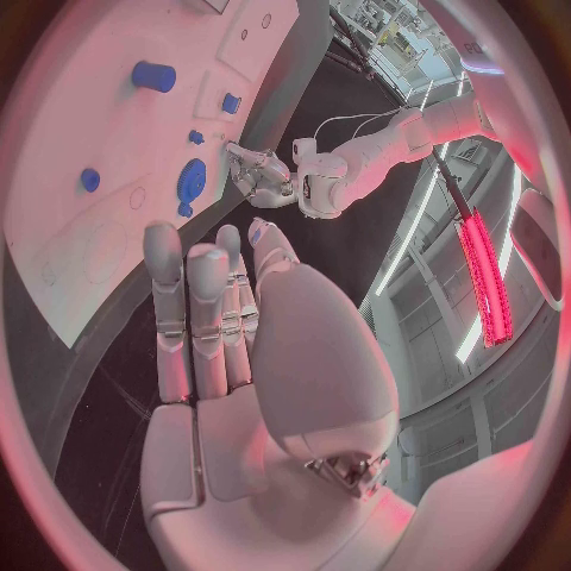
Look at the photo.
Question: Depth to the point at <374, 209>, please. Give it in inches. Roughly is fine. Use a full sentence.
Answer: From the lens, the point at <374, 209> is about 42 inches away.

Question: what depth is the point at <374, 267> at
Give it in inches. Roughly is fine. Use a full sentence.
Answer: From where the picture was taken, the point at <374, 267> is about 48 inches away.

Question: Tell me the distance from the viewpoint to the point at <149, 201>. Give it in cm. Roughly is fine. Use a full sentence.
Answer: Relative to the camera, the point at <149, 201> sits at a depth of 15 centimetres.

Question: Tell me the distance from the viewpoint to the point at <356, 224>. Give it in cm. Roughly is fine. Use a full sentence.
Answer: From where the picture was taken, the point at <356, 224> is about 111 centimetres away.

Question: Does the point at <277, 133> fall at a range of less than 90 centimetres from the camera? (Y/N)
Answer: Y

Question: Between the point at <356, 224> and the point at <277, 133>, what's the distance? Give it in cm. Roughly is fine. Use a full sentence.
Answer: Taking depth into account, the point at <356, 224> and the point at <277, 133> are 84 centimetres apart.

